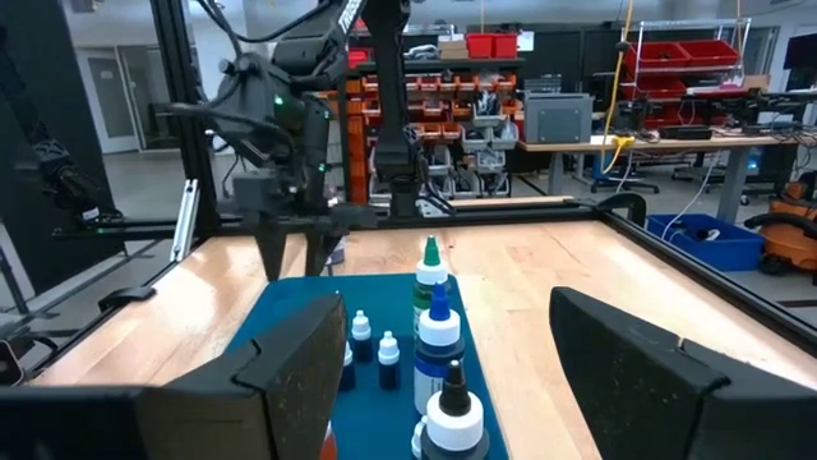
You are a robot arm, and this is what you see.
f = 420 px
The distance from the fingertips to the tray at column 382, row 313 is 328 mm.
